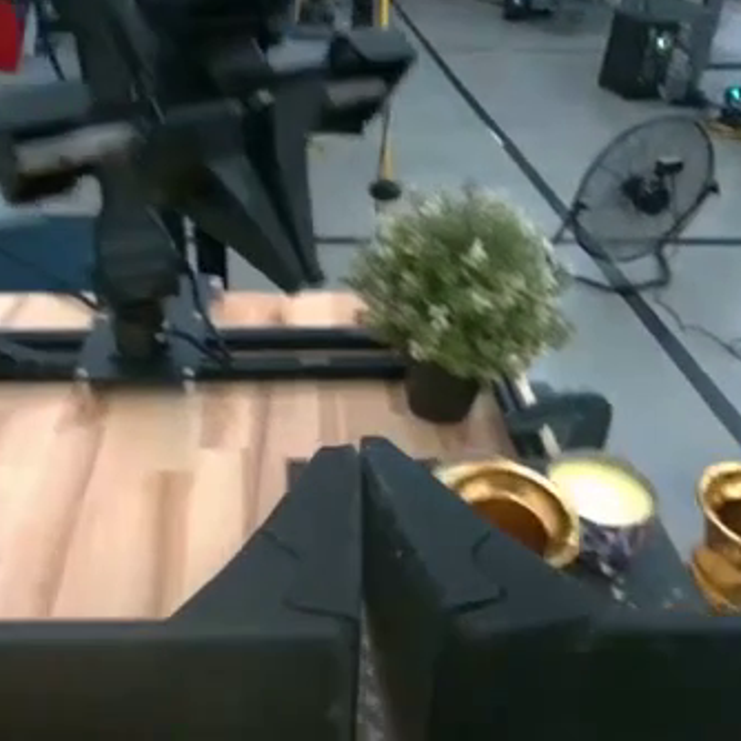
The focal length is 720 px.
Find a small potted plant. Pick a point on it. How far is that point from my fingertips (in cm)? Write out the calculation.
Where the fingertips would meet: at (358, 468), depth: about 10.9 cm
Small potted plant: at (460, 276), depth: about 58.0 cm
Ahead = object depth - fingertip depth = 58.0 - 10.9 = 47.1 cm
Right of the fingertips: about 12.8 cm
Down from the fingertips: about -7.5 cm
Distance = sqrt(ahead^2 + right^2 + down^2) = sqrt(47.1^2 + 12.8^2 + (-7.5)^2) = 49.4 cm
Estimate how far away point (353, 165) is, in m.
3.602
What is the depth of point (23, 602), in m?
0.530
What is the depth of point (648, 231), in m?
2.589
